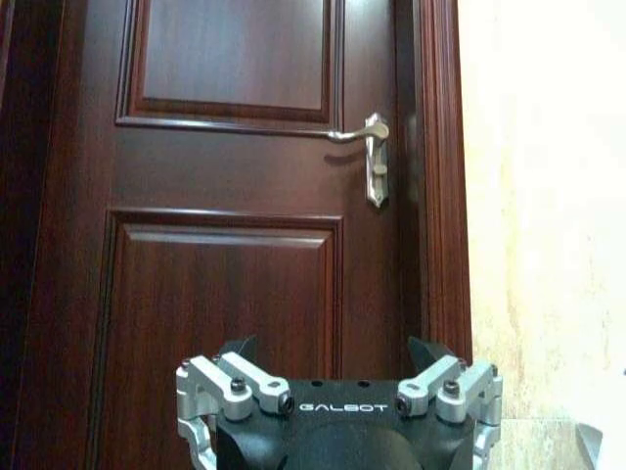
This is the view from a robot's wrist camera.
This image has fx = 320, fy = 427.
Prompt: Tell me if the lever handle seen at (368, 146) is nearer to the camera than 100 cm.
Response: Yep.

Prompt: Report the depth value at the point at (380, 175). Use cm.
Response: The depth is 63.0 cm.

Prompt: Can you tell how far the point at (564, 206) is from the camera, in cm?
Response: I'd say 55.5 cm.

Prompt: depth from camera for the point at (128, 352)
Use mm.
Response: Roughly 569 mm.

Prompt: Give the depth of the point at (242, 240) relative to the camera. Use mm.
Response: Depth: 608 mm.

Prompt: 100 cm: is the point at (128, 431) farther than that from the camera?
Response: Nope.

